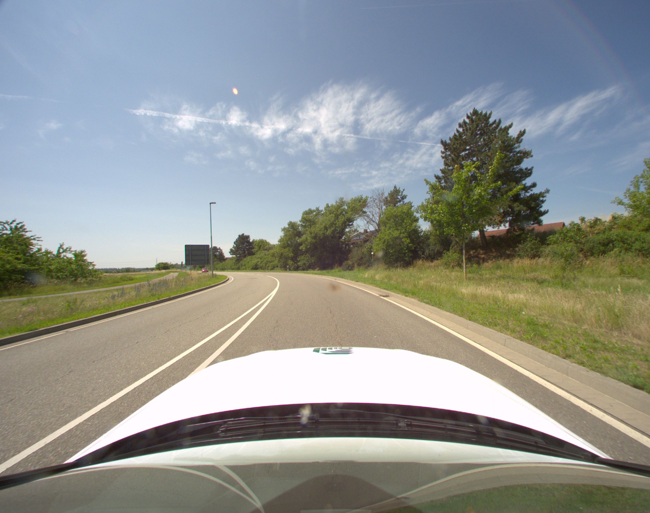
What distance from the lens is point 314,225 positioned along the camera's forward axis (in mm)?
40700

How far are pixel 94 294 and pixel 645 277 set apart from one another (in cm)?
3172

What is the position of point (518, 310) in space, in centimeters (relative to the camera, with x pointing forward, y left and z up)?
(570, -442, -127)

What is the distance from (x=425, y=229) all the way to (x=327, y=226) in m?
14.5

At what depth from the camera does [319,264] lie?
131ft

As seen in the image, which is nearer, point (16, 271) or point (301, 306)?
point (301, 306)

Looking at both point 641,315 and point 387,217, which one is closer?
point 641,315

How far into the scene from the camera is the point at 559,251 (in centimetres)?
1311

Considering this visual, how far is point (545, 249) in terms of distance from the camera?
16.1 metres

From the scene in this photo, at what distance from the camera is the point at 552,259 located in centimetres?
1537

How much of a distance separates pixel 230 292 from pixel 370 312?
9230mm

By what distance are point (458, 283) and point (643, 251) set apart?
11.8 meters

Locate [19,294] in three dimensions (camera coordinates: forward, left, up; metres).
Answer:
(19.52, 24.85, -3.16)

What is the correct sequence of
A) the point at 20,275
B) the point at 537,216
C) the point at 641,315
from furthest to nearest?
the point at 20,275
the point at 537,216
the point at 641,315

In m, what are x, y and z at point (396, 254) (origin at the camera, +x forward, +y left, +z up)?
(25.12, -6.94, 0.03)

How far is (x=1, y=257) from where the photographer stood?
1970 cm

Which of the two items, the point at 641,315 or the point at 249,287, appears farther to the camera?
the point at 249,287

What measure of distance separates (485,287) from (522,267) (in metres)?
9.50

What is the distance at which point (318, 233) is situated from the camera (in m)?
36.1

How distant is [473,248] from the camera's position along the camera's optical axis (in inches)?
870

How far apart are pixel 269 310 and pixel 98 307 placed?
7.51 m

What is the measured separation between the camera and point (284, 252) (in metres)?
46.3

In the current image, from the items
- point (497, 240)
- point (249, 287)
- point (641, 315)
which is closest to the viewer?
point (641, 315)
